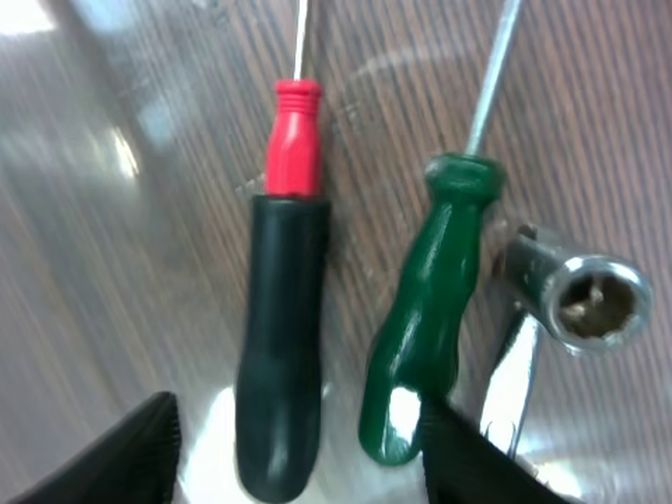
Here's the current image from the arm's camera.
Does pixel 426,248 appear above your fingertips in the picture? Yes
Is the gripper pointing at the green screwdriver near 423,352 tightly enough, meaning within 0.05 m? Yes
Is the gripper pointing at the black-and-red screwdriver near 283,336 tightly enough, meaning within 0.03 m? Yes
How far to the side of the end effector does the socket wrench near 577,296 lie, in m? Right by 0.045 m
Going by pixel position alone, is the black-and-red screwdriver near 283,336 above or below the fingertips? Above
